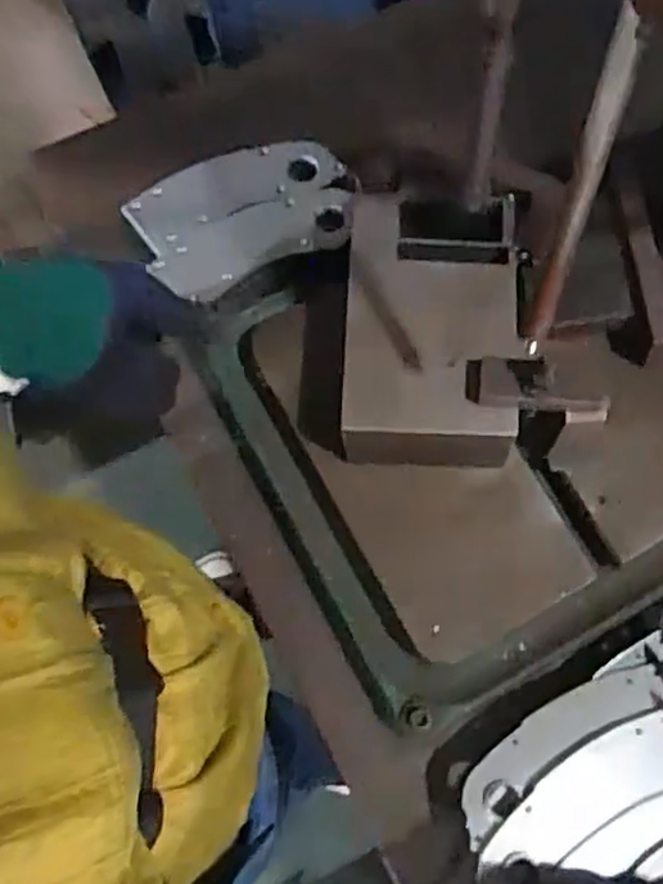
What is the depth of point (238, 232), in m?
0.647
